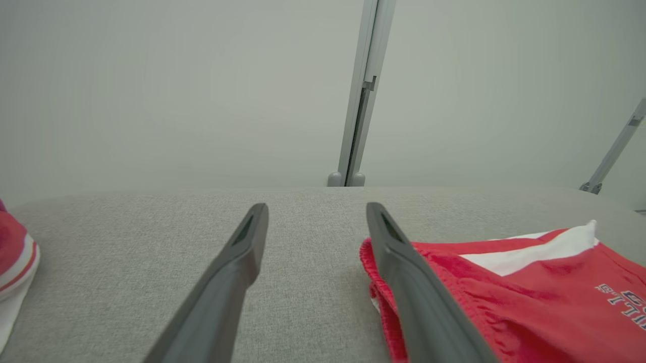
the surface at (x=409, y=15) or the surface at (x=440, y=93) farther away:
the surface at (x=440, y=93)
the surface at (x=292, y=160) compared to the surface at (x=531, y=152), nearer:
the surface at (x=292, y=160)
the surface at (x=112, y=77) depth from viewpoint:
49 cm
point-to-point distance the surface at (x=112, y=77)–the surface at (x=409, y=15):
66 cm
